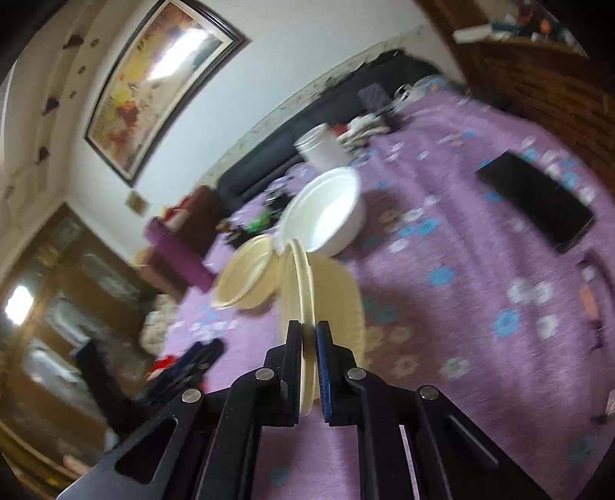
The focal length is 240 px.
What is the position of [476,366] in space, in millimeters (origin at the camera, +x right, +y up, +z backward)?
(130, -76, -131)

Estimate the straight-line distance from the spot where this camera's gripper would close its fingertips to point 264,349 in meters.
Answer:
0.198

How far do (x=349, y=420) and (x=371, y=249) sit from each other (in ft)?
0.828

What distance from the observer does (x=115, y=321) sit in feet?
8.039

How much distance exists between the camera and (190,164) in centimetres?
184.5

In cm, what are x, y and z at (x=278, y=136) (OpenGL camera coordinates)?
(-17.2, 89.1, -145.9)

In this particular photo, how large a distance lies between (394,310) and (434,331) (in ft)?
0.165

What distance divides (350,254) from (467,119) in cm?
34.0

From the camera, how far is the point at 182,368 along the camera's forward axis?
23.4 centimetres

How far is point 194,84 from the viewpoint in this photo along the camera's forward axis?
1.303 metres

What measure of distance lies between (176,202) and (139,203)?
0.573 metres

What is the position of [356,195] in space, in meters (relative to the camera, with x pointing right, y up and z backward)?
(0.063, 0.083, -0.269)

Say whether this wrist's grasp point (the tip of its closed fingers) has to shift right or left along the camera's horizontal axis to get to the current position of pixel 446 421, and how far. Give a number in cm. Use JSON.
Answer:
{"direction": "right", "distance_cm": 4.1}

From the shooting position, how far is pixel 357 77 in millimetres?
1120

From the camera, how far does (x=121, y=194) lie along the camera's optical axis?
2.107 meters

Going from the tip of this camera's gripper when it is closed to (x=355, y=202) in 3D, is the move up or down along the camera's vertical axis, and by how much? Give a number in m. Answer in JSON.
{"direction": "up", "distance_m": 0.110}

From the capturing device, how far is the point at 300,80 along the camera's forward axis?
1291 millimetres

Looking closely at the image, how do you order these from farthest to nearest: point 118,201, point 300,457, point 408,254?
1. point 118,201
2. point 408,254
3. point 300,457

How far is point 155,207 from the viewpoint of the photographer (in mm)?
2235

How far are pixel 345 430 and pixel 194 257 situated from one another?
505 millimetres

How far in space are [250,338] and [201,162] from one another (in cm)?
199.8

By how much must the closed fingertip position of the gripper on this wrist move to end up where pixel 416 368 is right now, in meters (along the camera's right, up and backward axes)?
(0.092, -0.049, -0.037)

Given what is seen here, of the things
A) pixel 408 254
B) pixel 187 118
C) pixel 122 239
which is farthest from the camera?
pixel 122 239

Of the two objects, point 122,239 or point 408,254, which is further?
point 122,239

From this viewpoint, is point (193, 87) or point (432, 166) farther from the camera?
point (193, 87)

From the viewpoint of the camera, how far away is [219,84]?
1.324 m

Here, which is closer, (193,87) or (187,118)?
(193,87)
